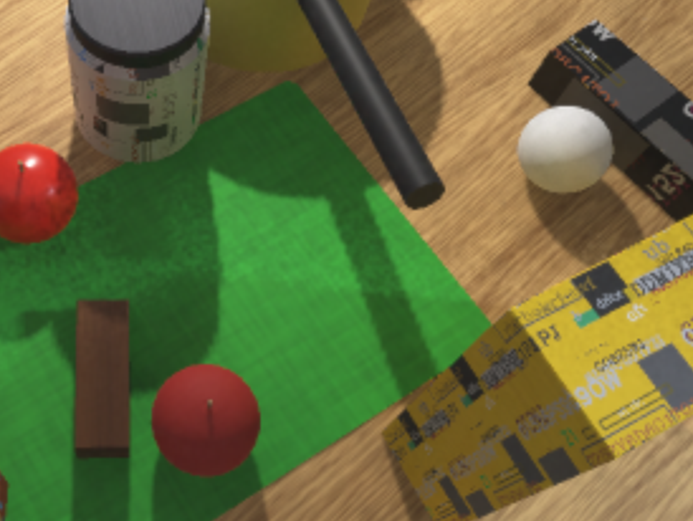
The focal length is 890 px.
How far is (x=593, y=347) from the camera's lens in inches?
14.28

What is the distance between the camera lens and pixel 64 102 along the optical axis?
0.591m

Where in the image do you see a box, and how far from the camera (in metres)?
(651, 340), 0.369 metres

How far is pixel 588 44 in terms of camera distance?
64.5 cm

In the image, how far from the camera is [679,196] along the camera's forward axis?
63.1 centimetres

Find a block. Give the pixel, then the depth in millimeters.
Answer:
(102, 380), 492 millimeters

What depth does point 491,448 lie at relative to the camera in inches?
16.83

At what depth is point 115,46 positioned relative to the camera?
1.557 ft

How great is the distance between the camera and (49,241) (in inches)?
21.50
